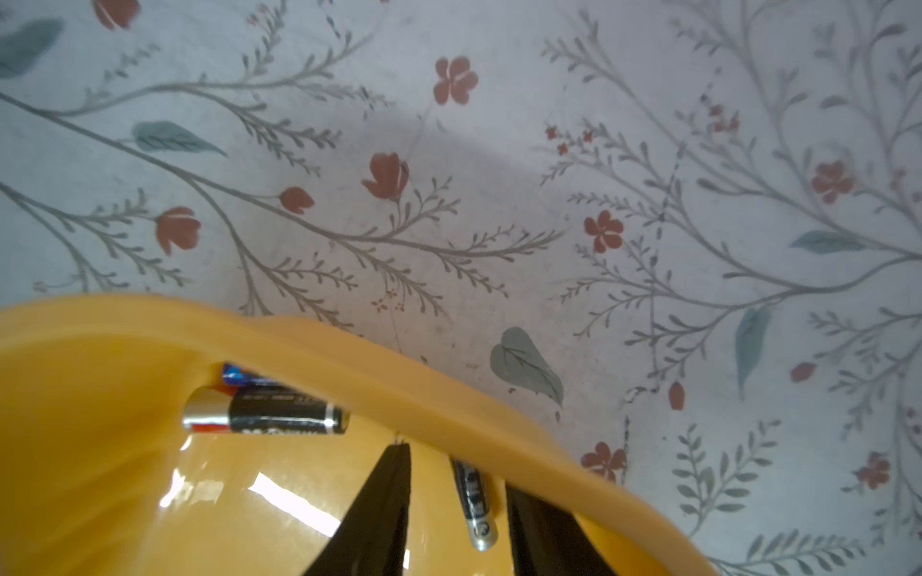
the blue battery alignment move from the gripper axis (m): left: 0.073; up: 0.015
the blue battery axial distance ahead of gripper (m): 0.018
